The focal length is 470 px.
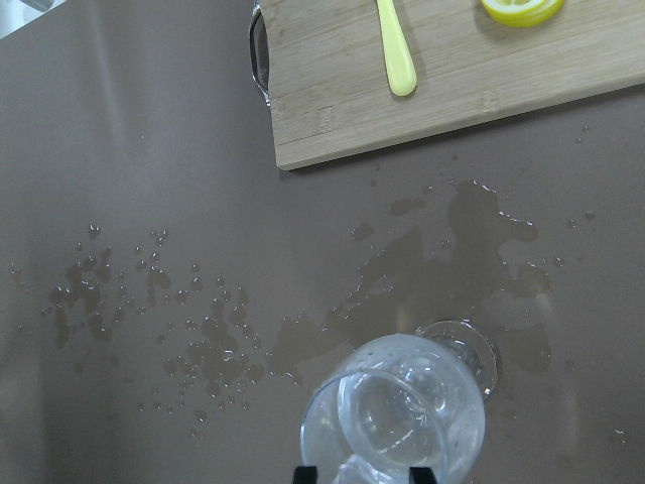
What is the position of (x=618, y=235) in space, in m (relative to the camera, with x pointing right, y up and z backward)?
(0.205, 0.004, -0.324)

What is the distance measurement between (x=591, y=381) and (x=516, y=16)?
0.263 m

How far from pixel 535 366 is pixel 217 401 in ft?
0.937

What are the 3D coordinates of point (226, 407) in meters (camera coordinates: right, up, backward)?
(-0.093, -0.159, -0.443)

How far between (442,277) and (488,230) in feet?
0.166

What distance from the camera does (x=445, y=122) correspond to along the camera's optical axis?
363 millimetres

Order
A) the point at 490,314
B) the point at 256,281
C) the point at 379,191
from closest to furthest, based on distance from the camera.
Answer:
1. the point at 490,314
2. the point at 379,191
3. the point at 256,281

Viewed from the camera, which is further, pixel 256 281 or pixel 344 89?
pixel 256 281

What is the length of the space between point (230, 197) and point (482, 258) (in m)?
0.243

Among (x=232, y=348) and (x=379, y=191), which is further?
(x=232, y=348)

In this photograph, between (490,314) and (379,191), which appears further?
(379,191)

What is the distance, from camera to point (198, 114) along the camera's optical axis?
1.588ft

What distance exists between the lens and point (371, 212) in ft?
1.308

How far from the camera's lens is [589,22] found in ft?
1.073

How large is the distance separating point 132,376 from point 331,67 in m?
0.372

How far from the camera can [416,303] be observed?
14.85 inches

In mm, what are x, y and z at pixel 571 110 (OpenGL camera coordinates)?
(182, 96, -342)

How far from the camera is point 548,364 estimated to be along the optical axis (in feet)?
1.100

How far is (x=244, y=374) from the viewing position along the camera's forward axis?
1.436 ft

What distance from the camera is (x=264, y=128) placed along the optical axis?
0.450 m

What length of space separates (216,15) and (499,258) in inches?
14.62

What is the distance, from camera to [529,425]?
337 mm

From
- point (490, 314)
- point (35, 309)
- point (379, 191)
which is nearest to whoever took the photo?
point (490, 314)
